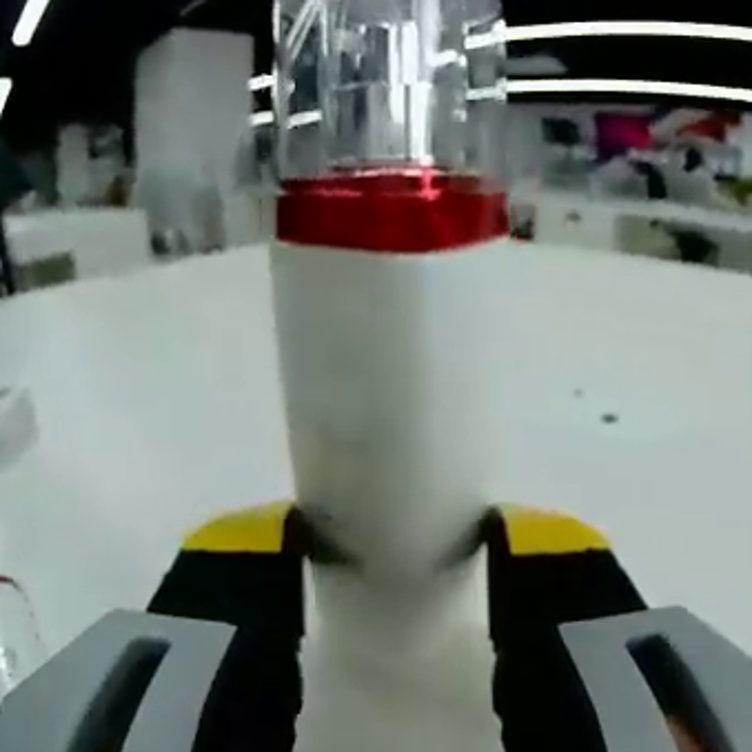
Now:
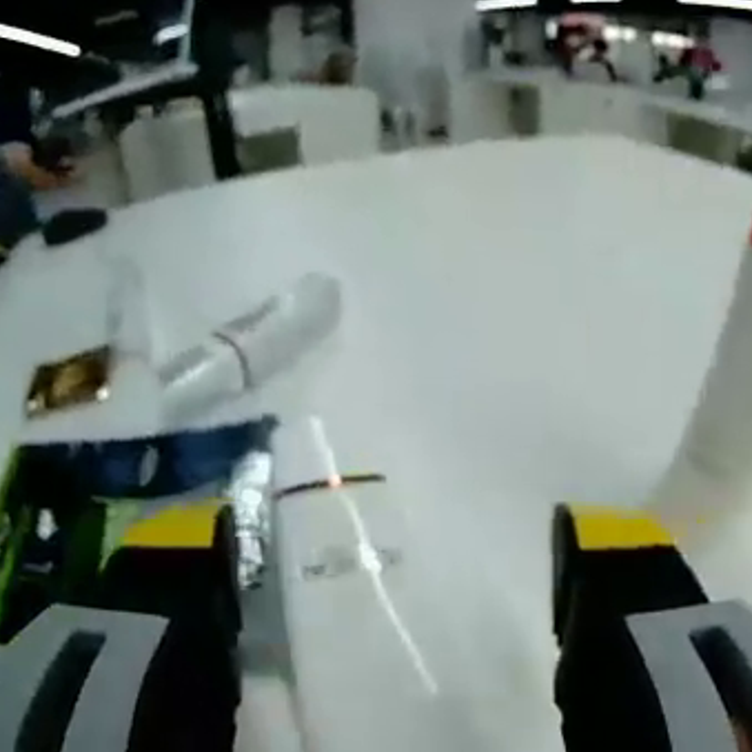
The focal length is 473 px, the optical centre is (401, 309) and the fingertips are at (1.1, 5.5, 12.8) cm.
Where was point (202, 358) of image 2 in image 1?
out of view
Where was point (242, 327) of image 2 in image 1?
out of view
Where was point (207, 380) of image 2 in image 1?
out of view
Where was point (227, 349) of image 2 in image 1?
out of view
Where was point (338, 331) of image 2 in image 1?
[39, 443]
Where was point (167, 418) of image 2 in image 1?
out of view
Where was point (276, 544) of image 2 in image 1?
out of view
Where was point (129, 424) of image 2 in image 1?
out of view
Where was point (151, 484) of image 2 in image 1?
out of view
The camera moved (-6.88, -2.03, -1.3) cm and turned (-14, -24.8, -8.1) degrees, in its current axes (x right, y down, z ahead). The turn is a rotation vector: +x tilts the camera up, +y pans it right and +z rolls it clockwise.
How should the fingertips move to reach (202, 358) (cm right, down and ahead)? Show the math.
Match in image 1: out of view, so can't triangulate
Depth by eye ≈ 22.8 cm
Right of the camera ≈ -10.2 cm
Down from the camera ≈ 2.5 cm
Offset = (right, down, depth) - fingertips = (-10.2, 2.5, 22.8) - (1.1, 5.5, 12.8) = (-11.3, -3.0, 10.0) cm
Between the fingers? no
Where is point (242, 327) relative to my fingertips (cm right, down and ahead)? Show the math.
Match in image 1: out of view, so can't triangulate
Depth by eye ≈ 24.7 cm
Right of the camera ≈ -8.6 cm
Down from the camera ≈ 0.9 cm
Offset = (right, down, depth) - fingertips = (-8.6, 0.9, 24.7) - (1.1, 5.5, 12.8) = (-9.7, -4.6, 11.9) cm
Between the fingers? no
